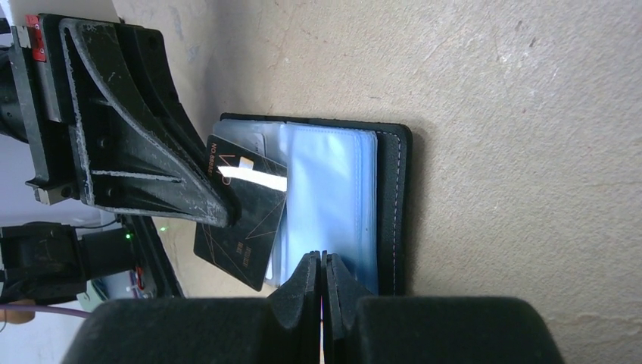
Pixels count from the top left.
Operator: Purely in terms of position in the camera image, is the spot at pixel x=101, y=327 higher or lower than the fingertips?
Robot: lower
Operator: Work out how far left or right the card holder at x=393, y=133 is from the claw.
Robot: 2.7 cm to the right
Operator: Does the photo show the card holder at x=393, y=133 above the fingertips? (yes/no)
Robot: yes
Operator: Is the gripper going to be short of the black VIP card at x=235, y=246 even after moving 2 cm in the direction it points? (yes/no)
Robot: yes
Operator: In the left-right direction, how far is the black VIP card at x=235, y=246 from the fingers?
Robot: 5.4 cm to the left
